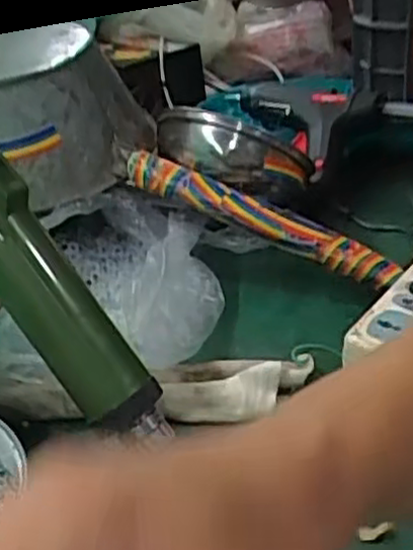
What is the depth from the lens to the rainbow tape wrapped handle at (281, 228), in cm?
55.1
